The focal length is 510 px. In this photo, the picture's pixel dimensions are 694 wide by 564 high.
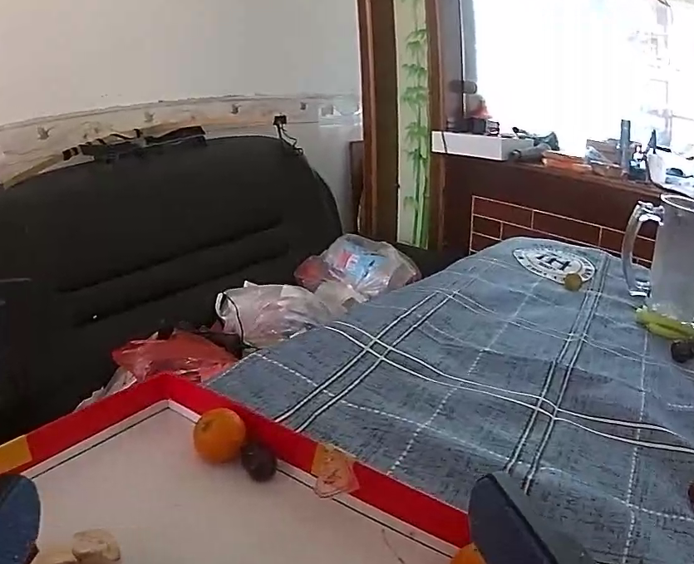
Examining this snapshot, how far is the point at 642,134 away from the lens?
44.76 inches

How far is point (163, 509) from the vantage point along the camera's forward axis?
0.780ft

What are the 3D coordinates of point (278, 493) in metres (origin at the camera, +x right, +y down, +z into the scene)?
(-0.035, 0.116, 0.263)

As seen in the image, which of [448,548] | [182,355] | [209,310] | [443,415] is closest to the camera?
[448,548]

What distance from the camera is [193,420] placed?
0.315 m

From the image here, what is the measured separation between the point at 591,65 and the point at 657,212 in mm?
964

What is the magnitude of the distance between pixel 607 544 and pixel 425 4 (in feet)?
4.771

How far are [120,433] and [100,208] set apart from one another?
78.5cm

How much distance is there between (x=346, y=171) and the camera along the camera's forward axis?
6.063ft

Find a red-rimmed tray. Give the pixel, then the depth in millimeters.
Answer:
[391,500], 247 millimeters

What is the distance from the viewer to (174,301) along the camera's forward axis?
101.5cm

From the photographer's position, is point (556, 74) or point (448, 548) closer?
point (448, 548)

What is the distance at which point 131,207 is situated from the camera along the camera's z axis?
0.998m

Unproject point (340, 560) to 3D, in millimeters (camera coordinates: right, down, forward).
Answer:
(1, 134, 223)

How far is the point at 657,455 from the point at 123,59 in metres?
1.308

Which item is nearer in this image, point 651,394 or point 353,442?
point 353,442

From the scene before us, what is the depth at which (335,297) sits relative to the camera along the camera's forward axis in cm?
108.3

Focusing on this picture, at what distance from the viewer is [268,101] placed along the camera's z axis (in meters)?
1.512
